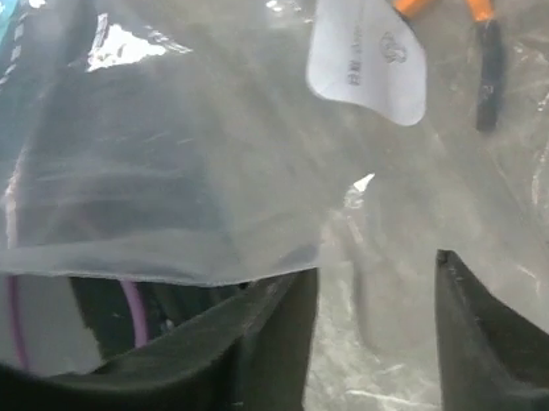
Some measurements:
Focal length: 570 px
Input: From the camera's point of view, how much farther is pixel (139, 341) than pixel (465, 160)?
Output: That's about 106 mm.
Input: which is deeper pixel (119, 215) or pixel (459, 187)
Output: My answer is pixel (119, 215).
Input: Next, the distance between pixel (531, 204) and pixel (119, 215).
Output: roughly 294 mm
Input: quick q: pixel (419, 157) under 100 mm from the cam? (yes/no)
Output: no
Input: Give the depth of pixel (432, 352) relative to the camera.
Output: About 301 mm.
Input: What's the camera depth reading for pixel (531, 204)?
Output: Roughly 280 mm.
